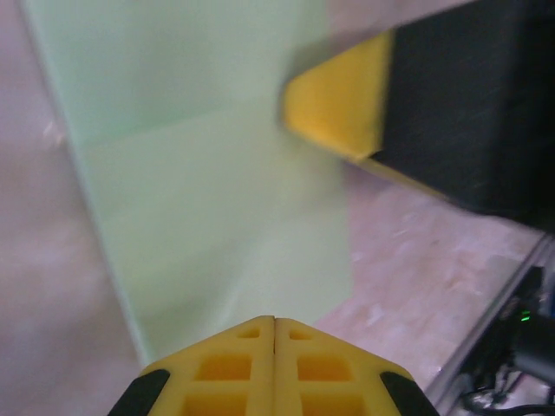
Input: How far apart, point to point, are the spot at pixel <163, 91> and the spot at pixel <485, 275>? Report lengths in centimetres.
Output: Close to 30.7 cm.
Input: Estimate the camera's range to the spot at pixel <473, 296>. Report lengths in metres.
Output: About 0.284 m from the camera.
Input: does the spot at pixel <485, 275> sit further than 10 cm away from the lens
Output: Yes
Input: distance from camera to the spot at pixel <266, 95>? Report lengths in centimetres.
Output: Somewhere near 11.6 cm.
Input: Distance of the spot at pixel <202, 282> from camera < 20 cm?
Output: Yes
